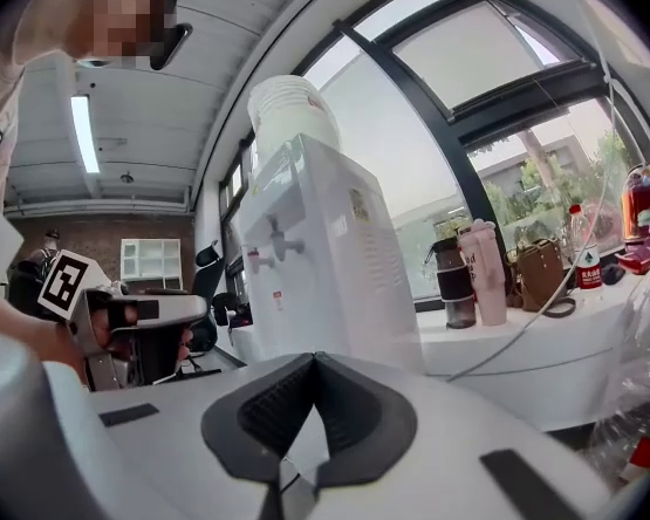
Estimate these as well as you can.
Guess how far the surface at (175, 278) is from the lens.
2.353 m
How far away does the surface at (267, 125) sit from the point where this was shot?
0.418 m
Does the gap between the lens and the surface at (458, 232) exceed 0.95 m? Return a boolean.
false
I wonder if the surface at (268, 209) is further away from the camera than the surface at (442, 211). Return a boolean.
false
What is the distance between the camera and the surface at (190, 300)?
0.158 m
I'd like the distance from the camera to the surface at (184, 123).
1.535 m
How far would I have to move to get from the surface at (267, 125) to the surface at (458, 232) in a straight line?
0.598 m
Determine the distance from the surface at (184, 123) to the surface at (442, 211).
2.836 m
